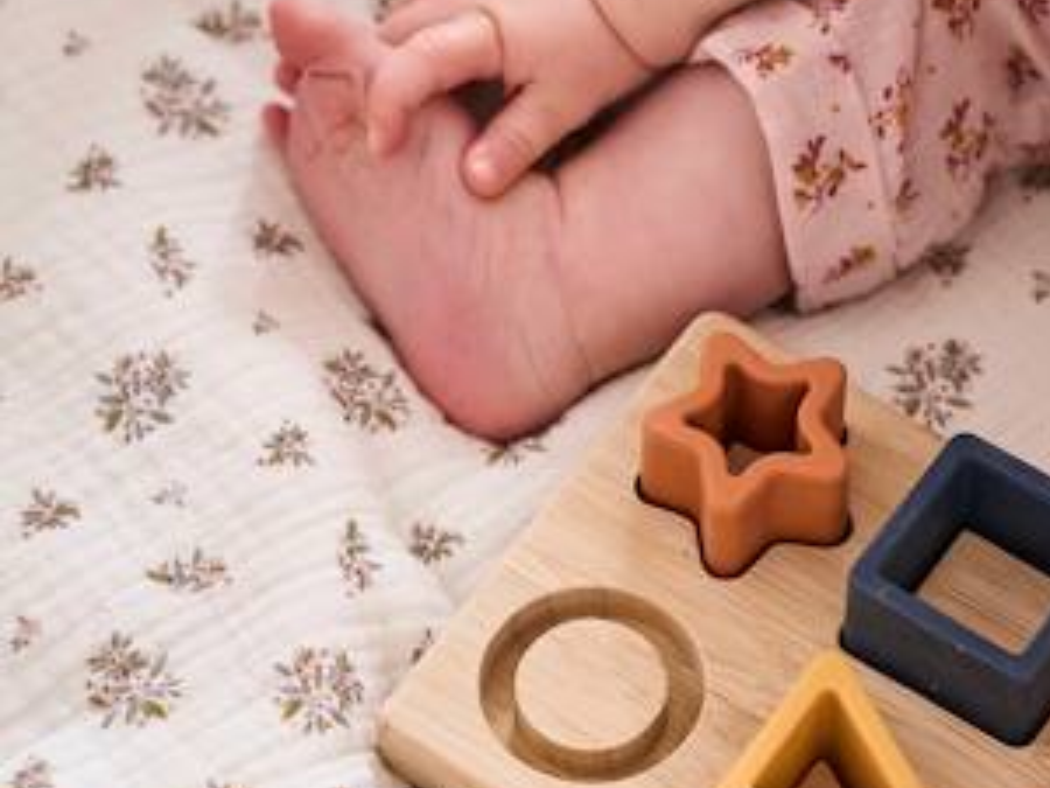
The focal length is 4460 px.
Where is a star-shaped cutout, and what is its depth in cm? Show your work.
Position in the image: (750, 453)
Edges: (740, 572), (757, 351)
Apparent size = √((757 − 740)² + (572 − 351)²) = 222 px
True size ≈ 5.2 cm
Distance = focal length × true size ÷ apparent size = 4460 × 5.2 ÷ 222 = 104.5 cm
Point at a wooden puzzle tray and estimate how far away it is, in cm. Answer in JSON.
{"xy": [701, 674], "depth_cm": 103.1}
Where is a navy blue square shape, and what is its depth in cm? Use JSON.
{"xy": [1030, 541], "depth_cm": 104.1}
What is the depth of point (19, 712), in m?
1.029
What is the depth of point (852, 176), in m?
1.075
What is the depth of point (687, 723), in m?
1.029
